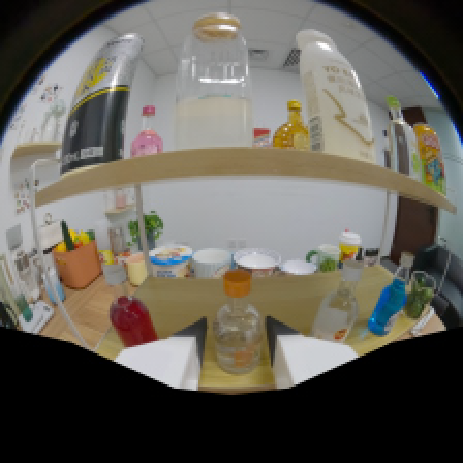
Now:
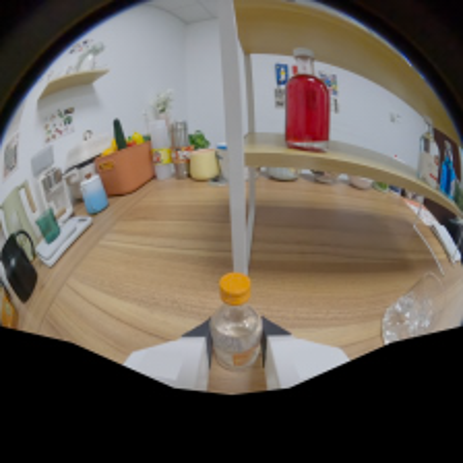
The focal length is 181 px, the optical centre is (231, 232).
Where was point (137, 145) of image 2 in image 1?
[84, 245]
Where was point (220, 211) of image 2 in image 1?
hidden
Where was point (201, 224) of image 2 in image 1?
hidden
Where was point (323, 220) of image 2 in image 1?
hidden
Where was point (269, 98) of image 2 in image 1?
hidden
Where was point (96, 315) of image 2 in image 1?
out of view
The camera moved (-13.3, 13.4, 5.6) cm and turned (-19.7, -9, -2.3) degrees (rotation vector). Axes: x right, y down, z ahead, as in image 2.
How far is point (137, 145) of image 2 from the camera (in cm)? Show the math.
Match in image 1: (84, 245)
Lens distortion: too large to triangulate
Depth by eye ~ 46.7 cm
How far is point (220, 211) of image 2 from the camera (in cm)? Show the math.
Match in image 1: hidden, so can't triangulate
Depth by eye ~ 37.6 cm
